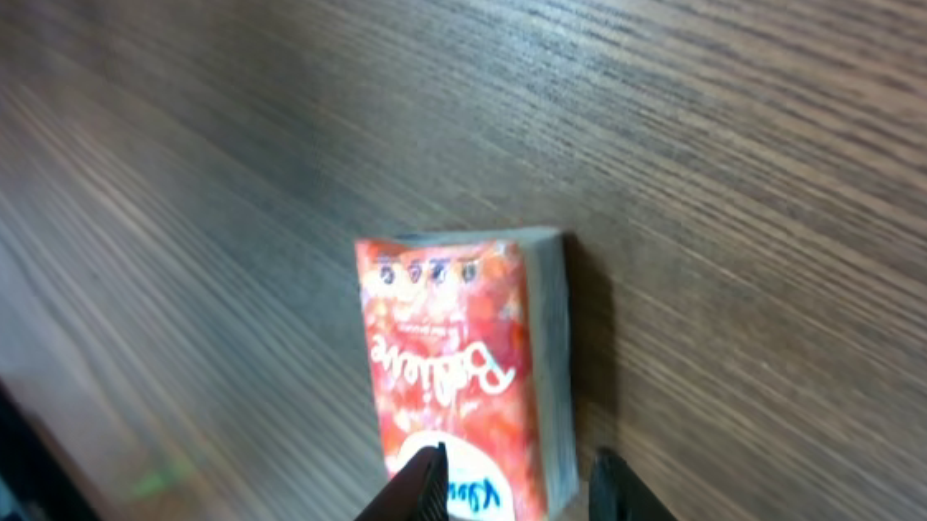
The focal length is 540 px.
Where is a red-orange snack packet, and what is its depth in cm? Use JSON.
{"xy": [462, 291], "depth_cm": 12.1}
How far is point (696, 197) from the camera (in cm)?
12.2
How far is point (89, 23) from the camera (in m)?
0.239
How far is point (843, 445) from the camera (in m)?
0.115
